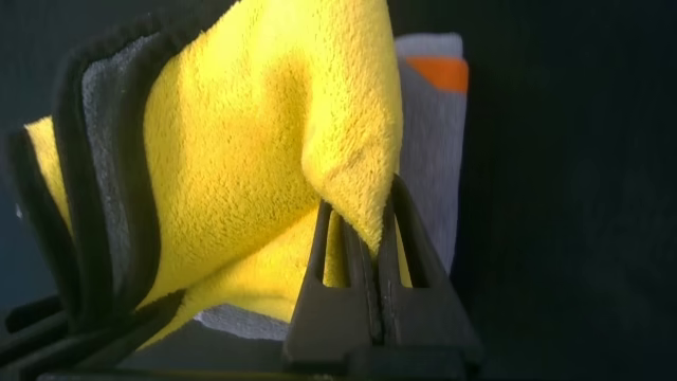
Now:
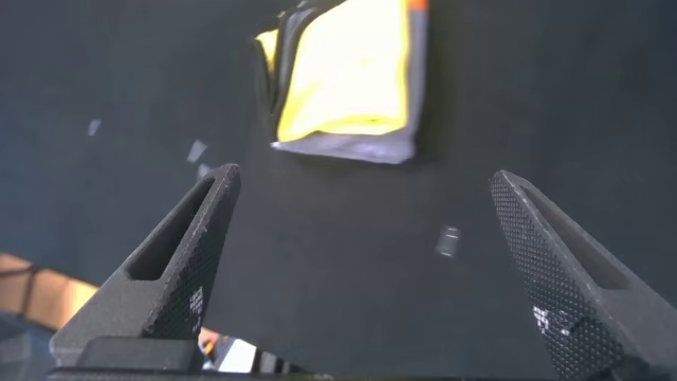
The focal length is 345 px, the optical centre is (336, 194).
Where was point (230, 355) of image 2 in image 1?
out of view
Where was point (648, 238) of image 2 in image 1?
out of view
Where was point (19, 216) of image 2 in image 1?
out of view
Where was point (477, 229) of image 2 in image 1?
out of view
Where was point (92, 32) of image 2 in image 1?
out of view
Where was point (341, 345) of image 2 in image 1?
out of view
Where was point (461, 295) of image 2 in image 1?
out of view
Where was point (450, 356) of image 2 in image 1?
out of view
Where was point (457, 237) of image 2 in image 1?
out of view
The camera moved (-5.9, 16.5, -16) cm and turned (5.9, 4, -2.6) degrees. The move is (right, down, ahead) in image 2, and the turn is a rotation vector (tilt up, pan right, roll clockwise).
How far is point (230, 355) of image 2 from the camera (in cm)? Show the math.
In image 1: out of view, so can't triangulate
Depth by eye ≈ 40.7 cm
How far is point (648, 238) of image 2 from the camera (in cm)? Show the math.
In image 1: out of view, so can't triangulate
Depth by eye ≈ 31.0 cm
